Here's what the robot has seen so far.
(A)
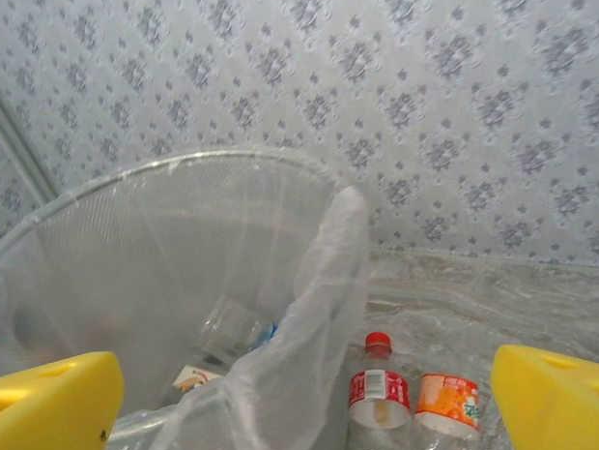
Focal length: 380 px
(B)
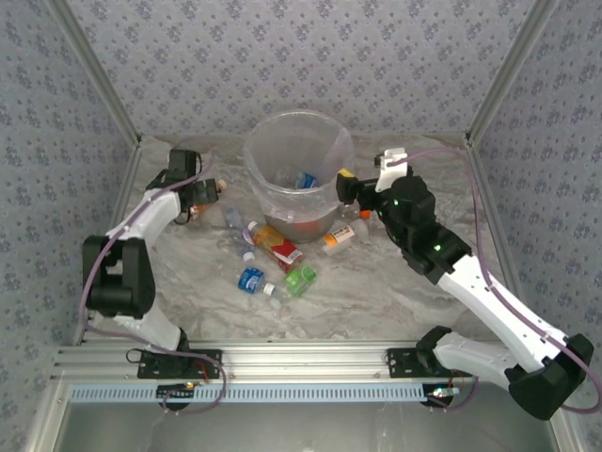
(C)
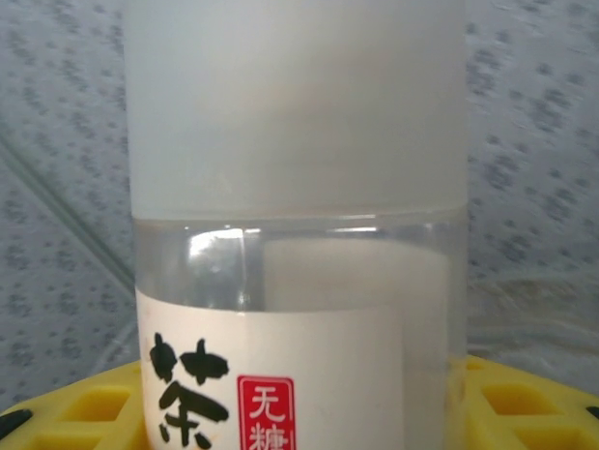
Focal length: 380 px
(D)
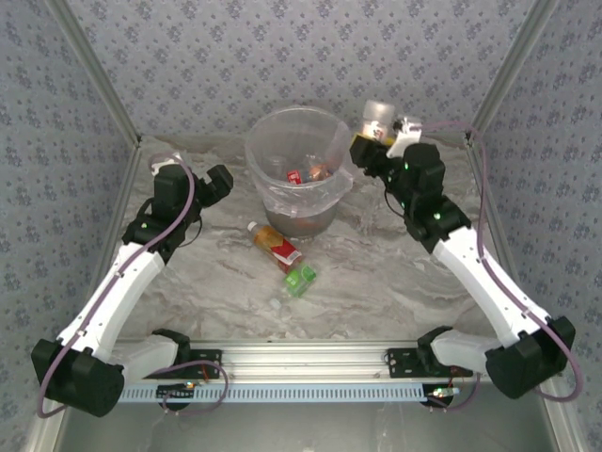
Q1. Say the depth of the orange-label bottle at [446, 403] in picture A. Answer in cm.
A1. approximately 36.3 centimetres

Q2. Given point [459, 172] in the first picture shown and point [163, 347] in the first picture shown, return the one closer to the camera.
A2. point [163, 347] in the first picture shown

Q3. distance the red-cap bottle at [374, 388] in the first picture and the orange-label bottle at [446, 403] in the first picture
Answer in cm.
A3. approximately 7.0 centimetres

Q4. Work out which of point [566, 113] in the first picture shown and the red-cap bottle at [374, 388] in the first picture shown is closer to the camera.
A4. the red-cap bottle at [374, 388] in the first picture shown

